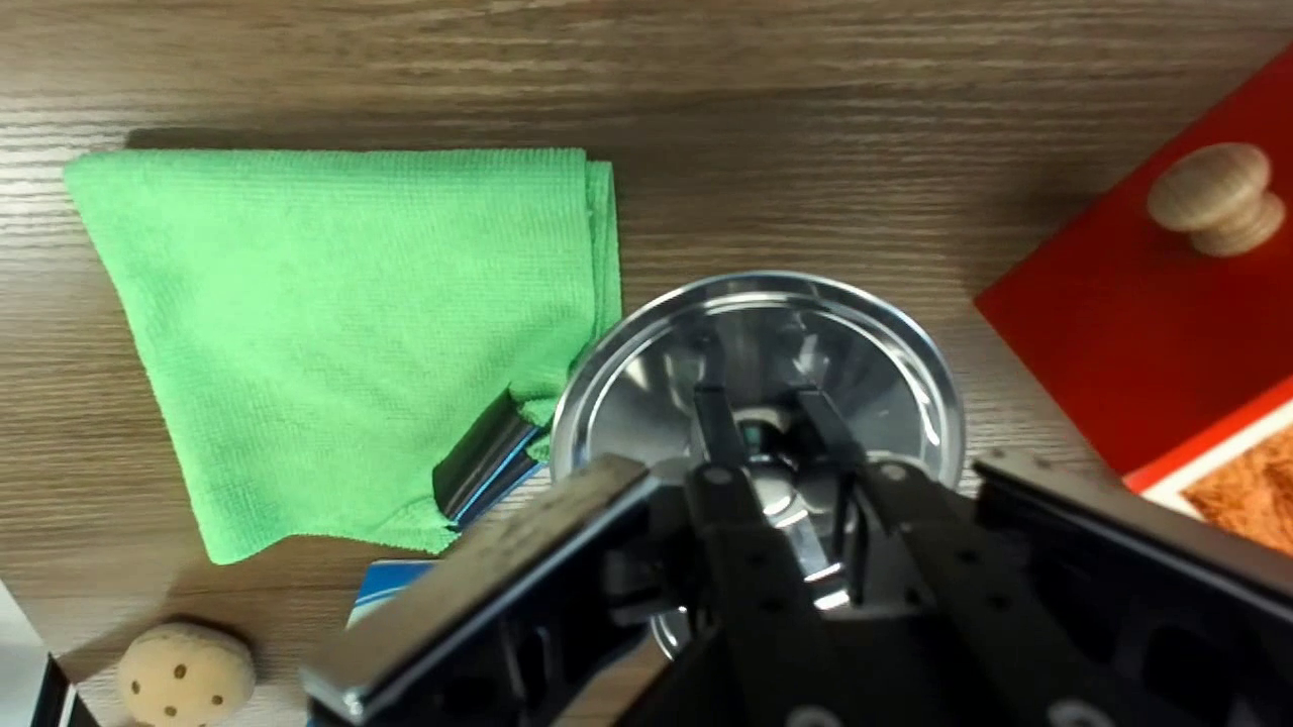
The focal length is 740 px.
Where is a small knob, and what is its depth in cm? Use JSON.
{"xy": [1214, 203], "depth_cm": 16.7}
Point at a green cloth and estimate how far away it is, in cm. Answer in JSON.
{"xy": [361, 289], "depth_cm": 23.2}
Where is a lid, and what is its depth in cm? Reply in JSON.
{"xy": [801, 329], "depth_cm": 17.3}
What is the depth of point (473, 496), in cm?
25.0
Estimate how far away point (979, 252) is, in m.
0.233
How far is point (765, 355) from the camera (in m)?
0.175
